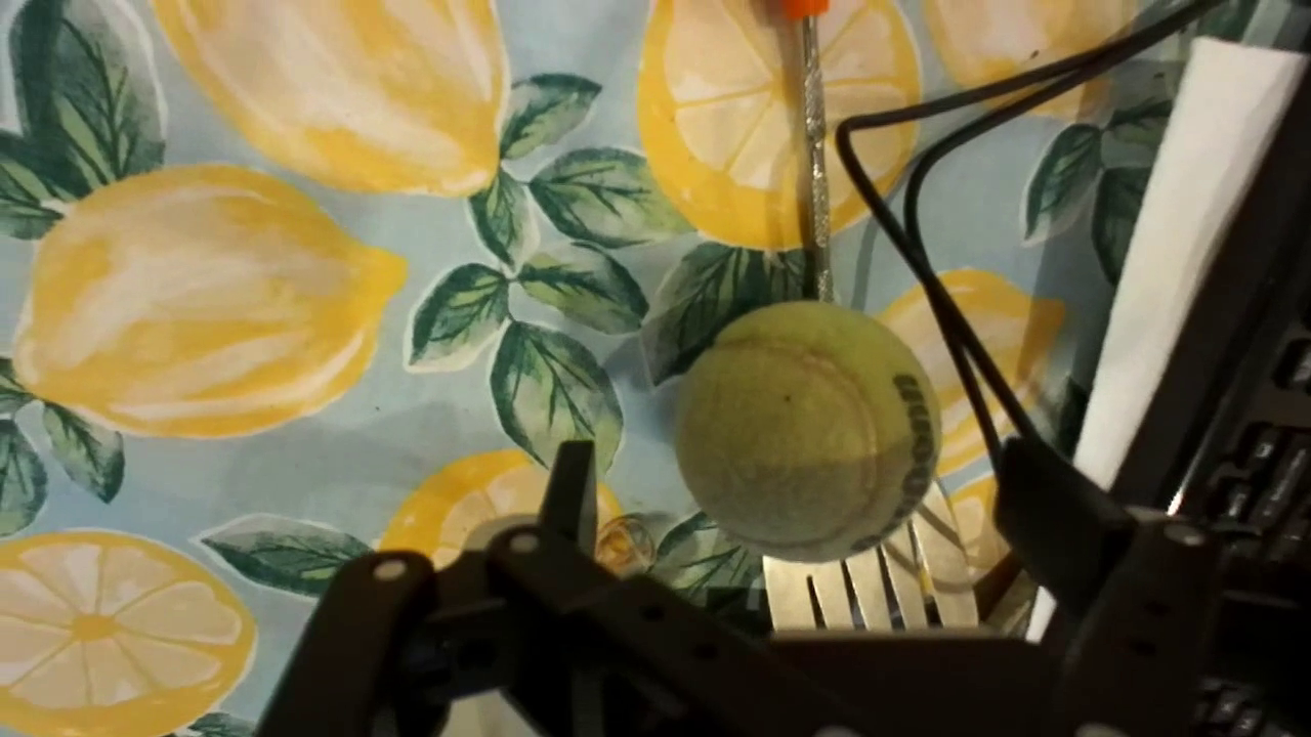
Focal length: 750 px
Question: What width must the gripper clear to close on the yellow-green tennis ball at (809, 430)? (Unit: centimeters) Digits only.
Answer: 6.0

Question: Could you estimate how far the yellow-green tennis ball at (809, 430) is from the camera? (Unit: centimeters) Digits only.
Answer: 16.2

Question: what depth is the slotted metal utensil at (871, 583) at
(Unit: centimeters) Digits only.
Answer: 23.4

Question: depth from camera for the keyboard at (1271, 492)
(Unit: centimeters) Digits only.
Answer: 23.6

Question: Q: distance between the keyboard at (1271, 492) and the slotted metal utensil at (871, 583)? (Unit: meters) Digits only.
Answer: 0.129

